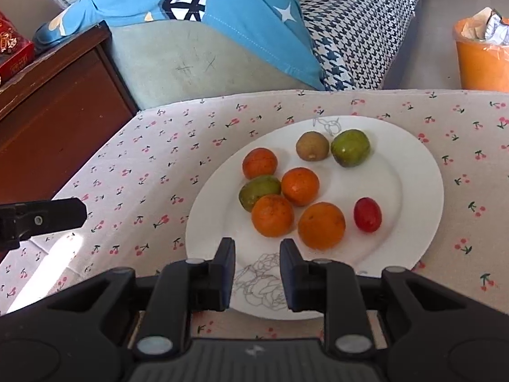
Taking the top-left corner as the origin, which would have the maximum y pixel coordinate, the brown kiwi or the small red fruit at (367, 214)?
the small red fruit
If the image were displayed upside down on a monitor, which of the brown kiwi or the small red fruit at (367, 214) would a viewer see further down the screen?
the brown kiwi
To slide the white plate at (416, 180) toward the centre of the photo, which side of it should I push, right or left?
right
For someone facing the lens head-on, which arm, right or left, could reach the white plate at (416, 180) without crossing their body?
left
